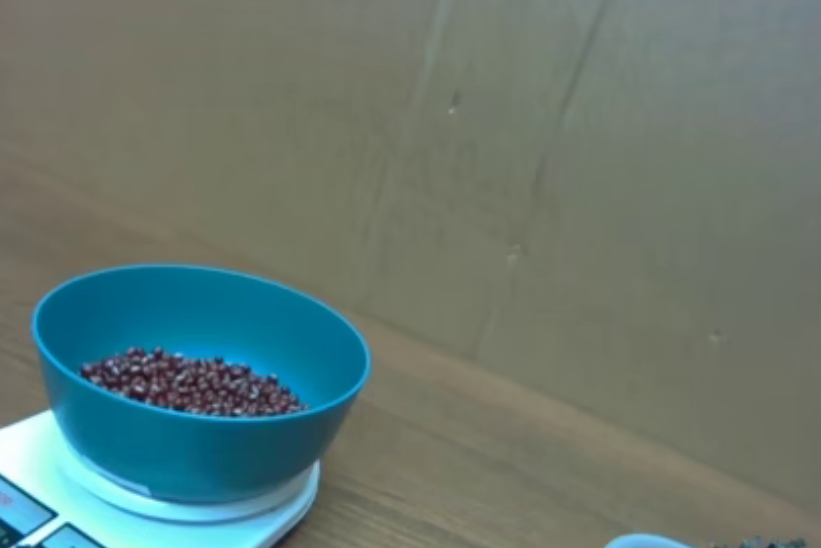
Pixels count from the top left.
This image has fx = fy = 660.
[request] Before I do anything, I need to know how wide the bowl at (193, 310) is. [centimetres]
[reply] 15 cm
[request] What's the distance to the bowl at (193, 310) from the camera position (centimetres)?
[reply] 41 cm
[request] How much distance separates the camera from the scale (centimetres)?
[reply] 31 cm
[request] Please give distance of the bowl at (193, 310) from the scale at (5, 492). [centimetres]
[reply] 15 cm
